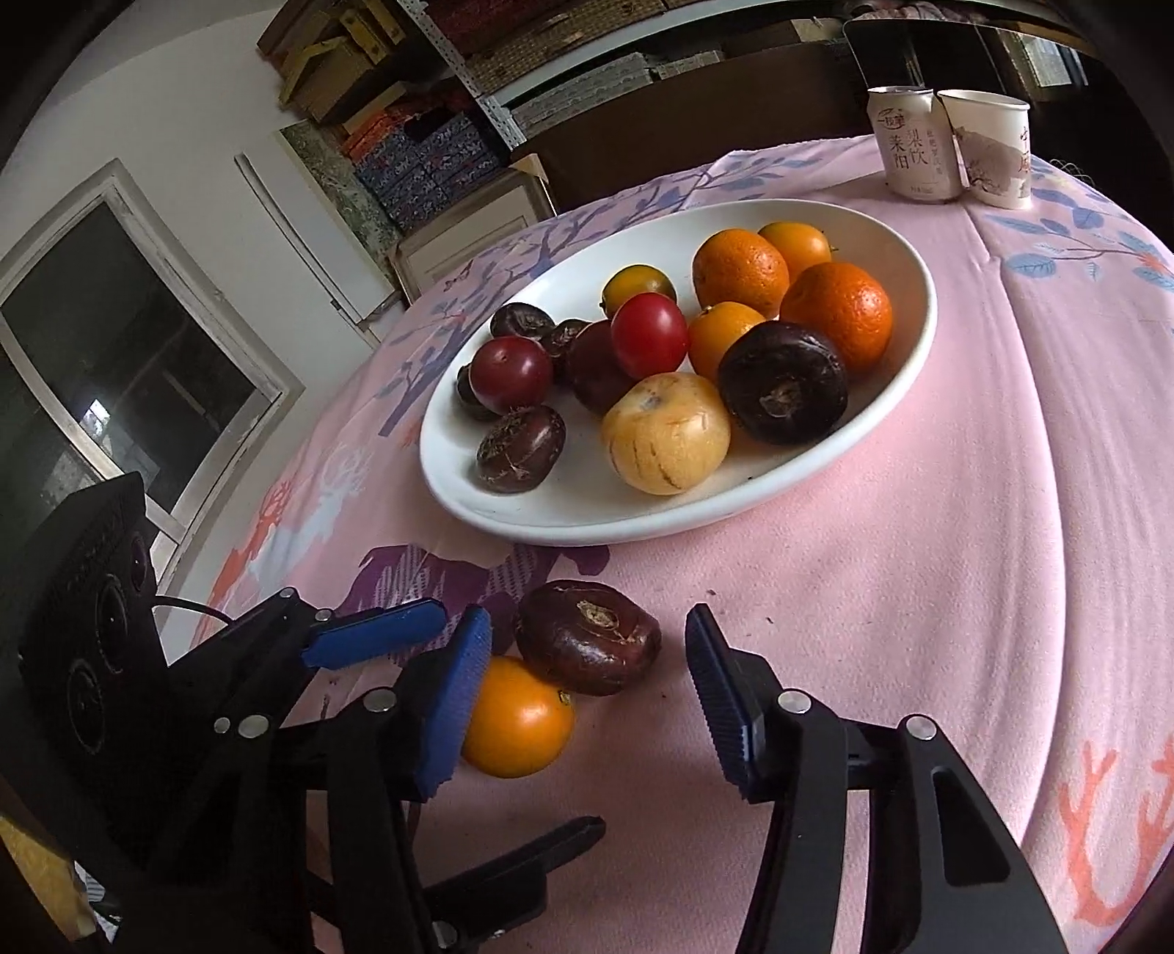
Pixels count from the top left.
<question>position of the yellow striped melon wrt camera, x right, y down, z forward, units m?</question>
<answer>(0.022, -0.020, 0.130)</answer>
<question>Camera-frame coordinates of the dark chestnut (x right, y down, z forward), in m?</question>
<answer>(-0.001, 0.036, 0.115)</answer>
